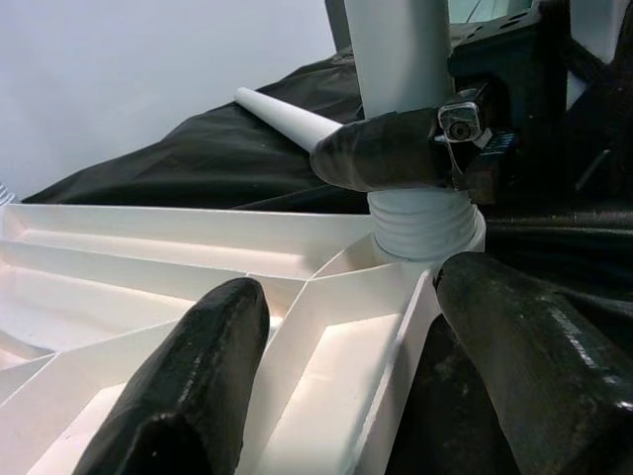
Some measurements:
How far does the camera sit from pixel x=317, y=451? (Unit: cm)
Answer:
14.6
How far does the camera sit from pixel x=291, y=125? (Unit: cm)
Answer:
36.9
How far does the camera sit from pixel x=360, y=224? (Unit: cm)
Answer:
21.2
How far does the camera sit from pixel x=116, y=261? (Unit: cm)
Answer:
25.2
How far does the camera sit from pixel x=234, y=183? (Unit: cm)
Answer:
33.6
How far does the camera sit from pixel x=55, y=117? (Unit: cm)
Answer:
49.1
